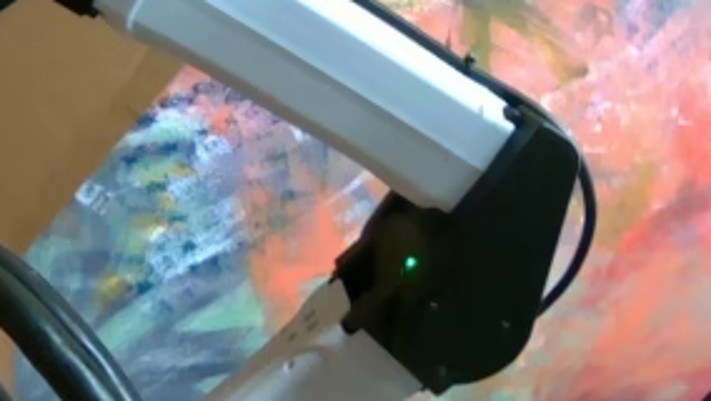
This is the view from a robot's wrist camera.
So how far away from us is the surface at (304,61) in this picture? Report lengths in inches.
Maybe 14 inches.

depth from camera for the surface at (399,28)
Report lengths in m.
Maybe 0.36 metres.

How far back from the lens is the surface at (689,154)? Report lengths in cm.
Around 126 centimetres.

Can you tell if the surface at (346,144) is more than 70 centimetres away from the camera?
no

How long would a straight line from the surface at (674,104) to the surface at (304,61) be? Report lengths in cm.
Best guess: 96 centimetres.

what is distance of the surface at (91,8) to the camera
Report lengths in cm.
That's 32 centimetres.

